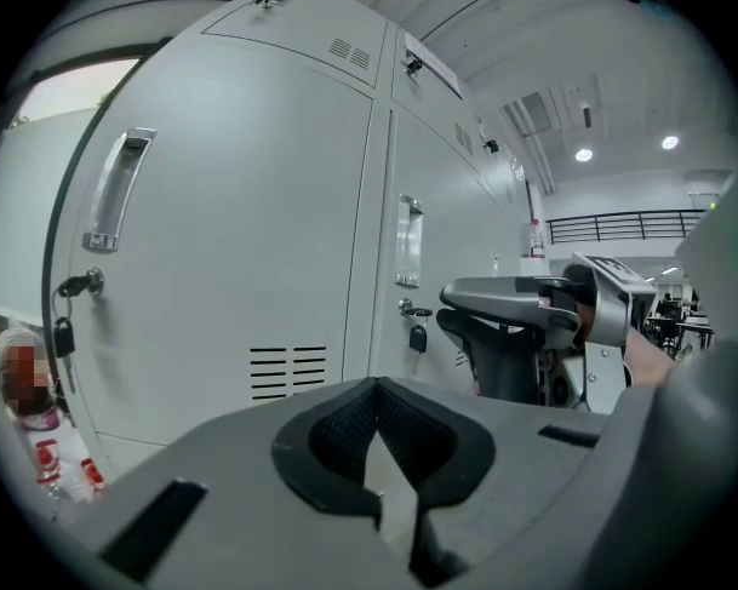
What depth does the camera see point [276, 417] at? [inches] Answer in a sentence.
By my estimate, point [276, 417] is 2.5 inches from the camera.
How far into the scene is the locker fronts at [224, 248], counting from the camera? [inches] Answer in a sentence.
Along the camera's viewing axis, the locker fronts at [224, 248] are 4.5 inches out.
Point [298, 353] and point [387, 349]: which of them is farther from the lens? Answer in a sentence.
Comparing point [298, 353] with point [387, 349], the object at greater depth is point [387, 349].
